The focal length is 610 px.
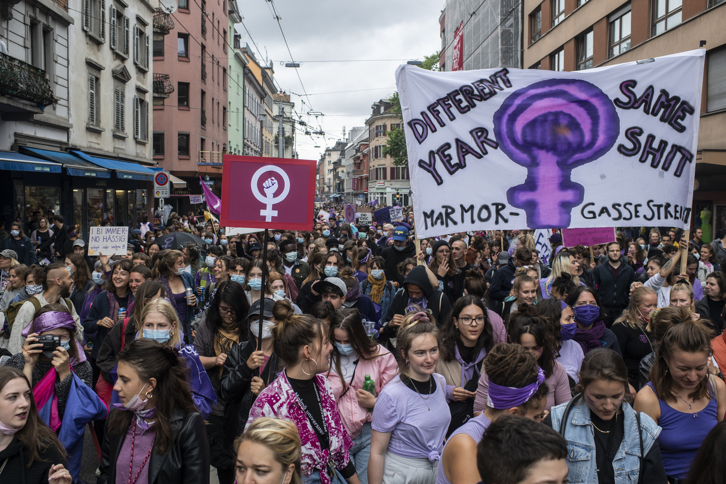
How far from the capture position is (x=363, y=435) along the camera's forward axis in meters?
4.24

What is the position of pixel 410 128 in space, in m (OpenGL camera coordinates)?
(0.49, 1.19, -6.30)

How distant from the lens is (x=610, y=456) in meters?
3.02

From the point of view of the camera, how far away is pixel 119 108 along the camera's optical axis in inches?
1021

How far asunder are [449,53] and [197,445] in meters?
47.7

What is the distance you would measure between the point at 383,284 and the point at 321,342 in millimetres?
5172

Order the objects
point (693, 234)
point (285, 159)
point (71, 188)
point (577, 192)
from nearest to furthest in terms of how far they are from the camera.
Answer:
point (285, 159), point (577, 192), point (693, 234), point (71, 188)

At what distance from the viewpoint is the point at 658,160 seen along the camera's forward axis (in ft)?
20.7

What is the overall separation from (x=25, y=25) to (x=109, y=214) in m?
9.40

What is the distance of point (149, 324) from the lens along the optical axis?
439 cm

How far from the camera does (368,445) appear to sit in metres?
4.23

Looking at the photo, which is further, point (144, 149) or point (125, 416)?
point (144, 149)

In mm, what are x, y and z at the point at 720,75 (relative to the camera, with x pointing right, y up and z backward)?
(10093, 4696, -17078)

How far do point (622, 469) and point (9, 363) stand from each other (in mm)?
3908

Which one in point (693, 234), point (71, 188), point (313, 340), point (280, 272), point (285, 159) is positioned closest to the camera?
point (313, 340)

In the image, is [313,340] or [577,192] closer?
[313,340]

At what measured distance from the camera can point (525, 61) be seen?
3269cm

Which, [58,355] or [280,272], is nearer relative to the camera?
[58,355]

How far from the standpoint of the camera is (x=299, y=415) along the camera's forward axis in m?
3.43

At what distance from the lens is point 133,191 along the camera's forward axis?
28.6 metres

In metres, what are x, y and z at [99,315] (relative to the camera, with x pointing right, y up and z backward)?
(-2.75, -0.76, -6.32)

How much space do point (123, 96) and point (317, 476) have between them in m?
26.1

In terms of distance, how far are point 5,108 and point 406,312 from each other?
563 inches
